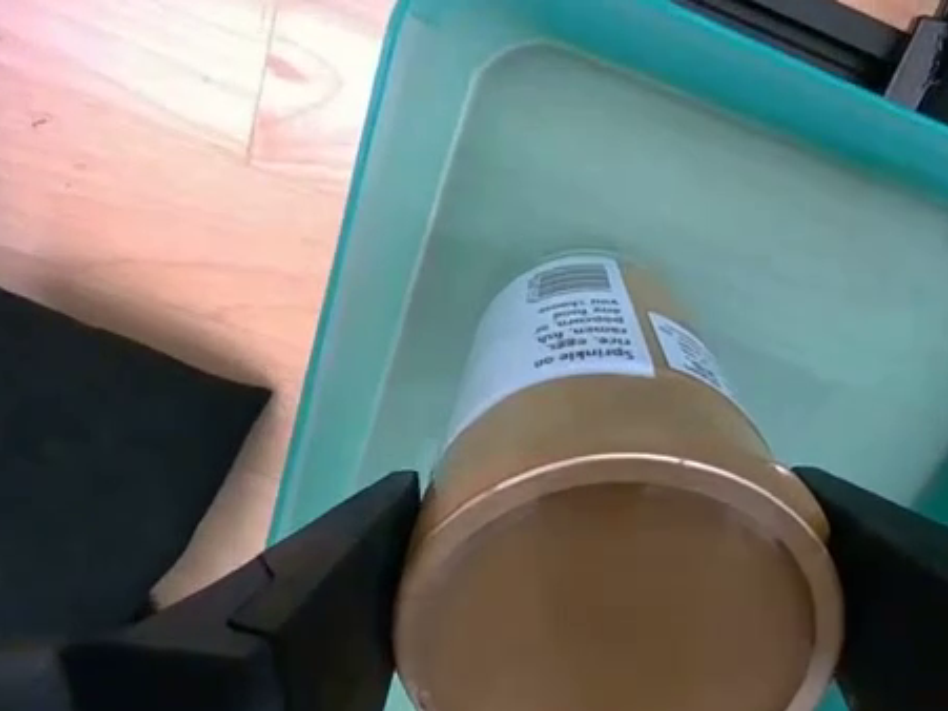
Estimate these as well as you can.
the teal tray located at [873, 276] lateral side vs the fingertips: Right.
the tan round jar located at [610, 537] distance (gripper tips): 2.1 cm.
Image vertical correction to aim the jaws at the teal tray located at [873, 276]: Up.
